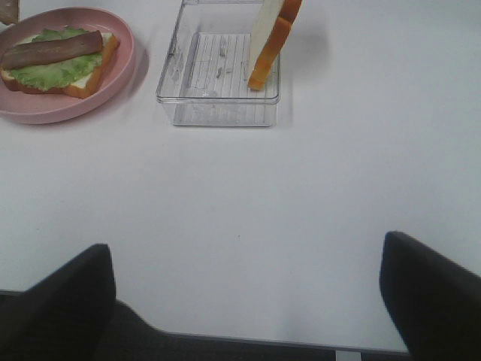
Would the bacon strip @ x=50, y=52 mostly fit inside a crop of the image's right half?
No.

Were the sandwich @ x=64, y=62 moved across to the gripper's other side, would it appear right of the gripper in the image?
Yes.

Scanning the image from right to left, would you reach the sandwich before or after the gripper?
After.

